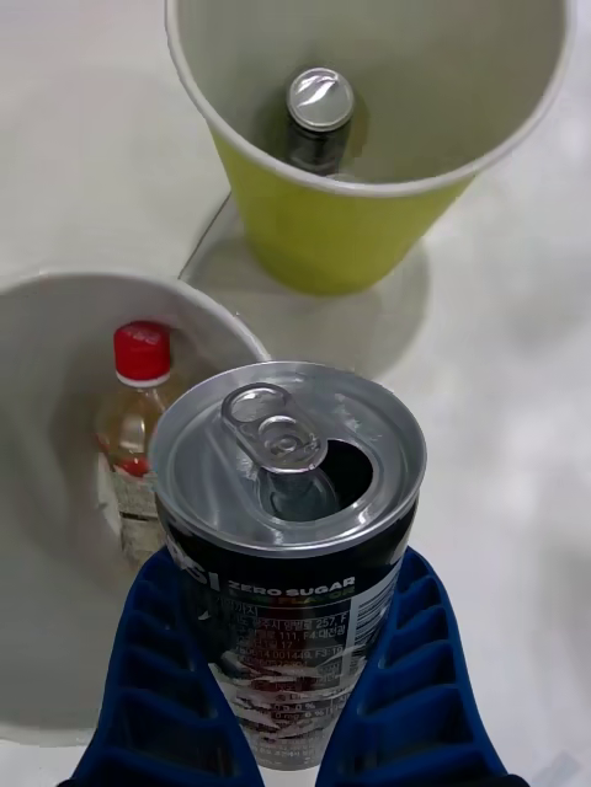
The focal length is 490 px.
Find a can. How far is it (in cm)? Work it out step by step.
Position in the image: (320, 111)
Edges: (288, 121), (349, 122)
Apparent size = √((349 − 288)² + (122 − 121)²) = 61 px
Real size ≈ 4.8 cm
Depth = focal length × real size ÷ apparent size = 490 × 4.8 ÷ 61 = 38.6 cm
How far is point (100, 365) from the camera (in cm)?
32.0
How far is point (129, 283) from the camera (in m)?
0.238
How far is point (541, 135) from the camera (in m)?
0.486
